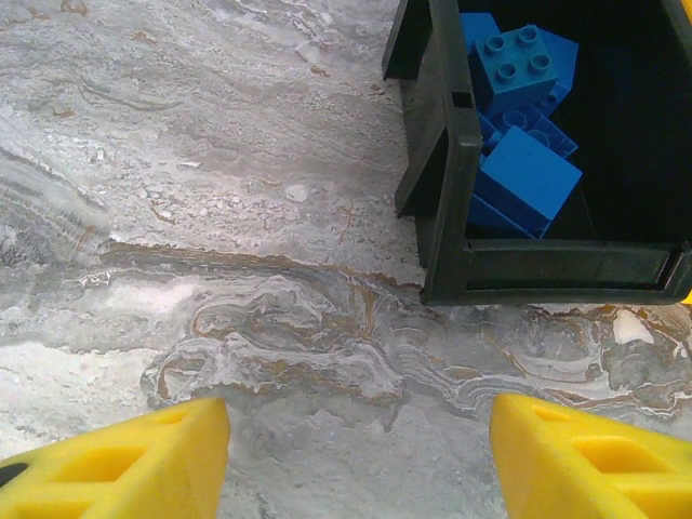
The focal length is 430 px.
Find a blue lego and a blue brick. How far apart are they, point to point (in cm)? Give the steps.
Blue lego: at (527, 183), depth: about 18.4 cm
Blue brick: at (513, 69), depth: about 19.9 cm
Gap across the image: about 5.7 cm
Depth gap = 19.9 - 18.4 = 1.5 cm
Distance = sqrt(gap across the image^2 + depth gap^2) = sqrt(5.7^2 + 1.5^2) = 5.9 cm
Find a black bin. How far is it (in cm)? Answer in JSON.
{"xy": [616, 245], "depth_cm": 17.4}
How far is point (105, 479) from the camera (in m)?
0.072
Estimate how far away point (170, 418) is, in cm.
8.0
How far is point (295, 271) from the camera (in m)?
0.194
